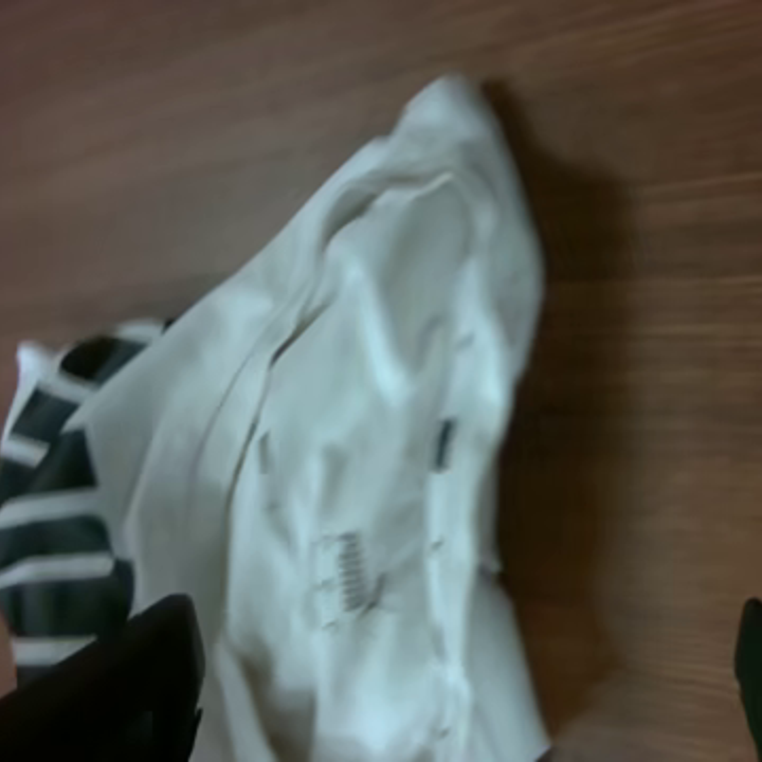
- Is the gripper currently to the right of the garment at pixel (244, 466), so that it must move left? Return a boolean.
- True
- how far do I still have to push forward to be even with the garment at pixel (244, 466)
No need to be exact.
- Roughly 0.11 m
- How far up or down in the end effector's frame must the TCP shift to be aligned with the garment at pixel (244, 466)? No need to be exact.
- Down: 0.04 m
